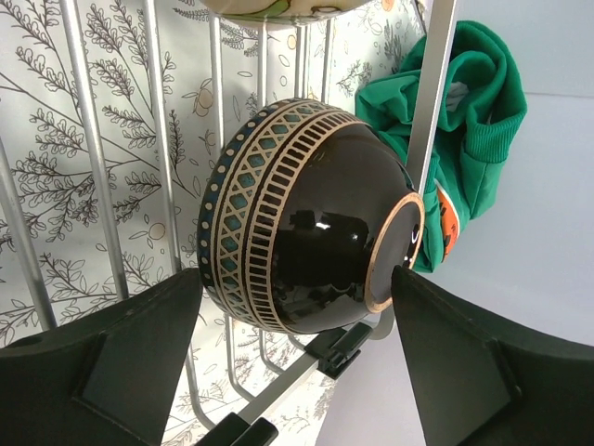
Q: lateral offset of the dark brown patterned bowl @ (307, 218) from the end effector's fingertips. (Unit: millimeters) Return JSON. Positive means left.
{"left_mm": -5}

